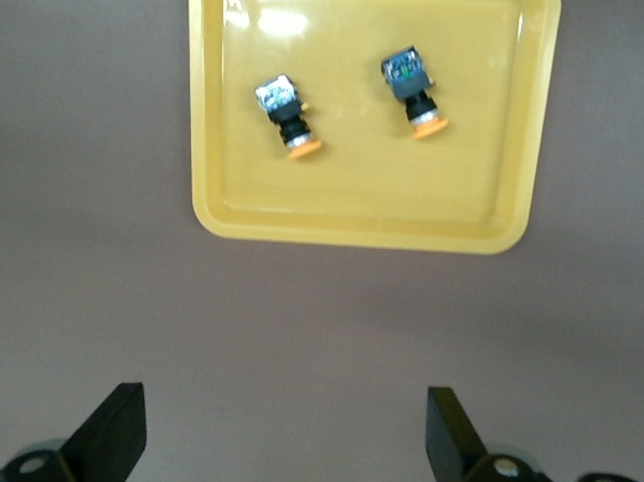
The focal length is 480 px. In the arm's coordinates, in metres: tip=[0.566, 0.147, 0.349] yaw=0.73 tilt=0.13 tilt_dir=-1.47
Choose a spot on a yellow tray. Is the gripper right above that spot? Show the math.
Yellow tray: at (314, 19)
Spot straight below the gripper: (333, 206)
Error right in the picture ~ -0.017 m
Error up in the picture ~ 0.185 m
Picture right, in the arm's axes = (cos(yaw), sin(yaw)) = (cos(0.73), sin(0.73)) = (0.745, 0.667)
Picture up, in the arm's axes = (-sin(yaw), cos(yaw)) = (-0.667, 0.745)
Move = error right * picture right + error up * picture up = -0.017 * (0.745, 0.667) + 0.185 * (-0.667, 0.745) = (-0.136, 0.126) m
Goal = tip + move = (0.566, 0.147) + (-0.136, 0.126) = (0.430, 0.273) m
Length of the move = sqrt((-0.136)**2 + 0.126**2) = 0.185 m
Lined up (within 0.02 m)? 0.185 >= 0.02, so no
